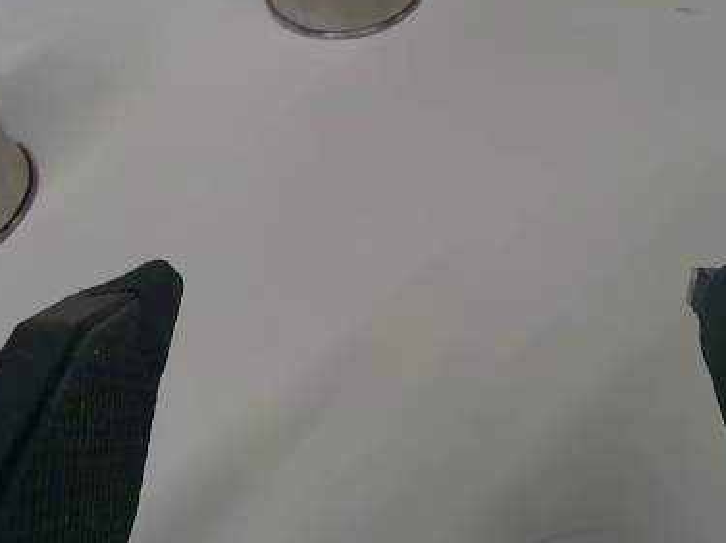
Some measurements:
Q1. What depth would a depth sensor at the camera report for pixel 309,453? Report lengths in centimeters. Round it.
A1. About 18 centimetres

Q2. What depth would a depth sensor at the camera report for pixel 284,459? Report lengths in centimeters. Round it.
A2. About 17 centimetres

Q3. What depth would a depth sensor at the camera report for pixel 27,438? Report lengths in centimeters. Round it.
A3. About 6 centimetres

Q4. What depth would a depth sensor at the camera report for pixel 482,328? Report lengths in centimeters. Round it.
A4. About 19 centimetres

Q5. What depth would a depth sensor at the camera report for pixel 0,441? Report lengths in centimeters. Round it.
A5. About 6 centimetres

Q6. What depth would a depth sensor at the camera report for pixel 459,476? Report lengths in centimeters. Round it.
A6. About 17 centimetres

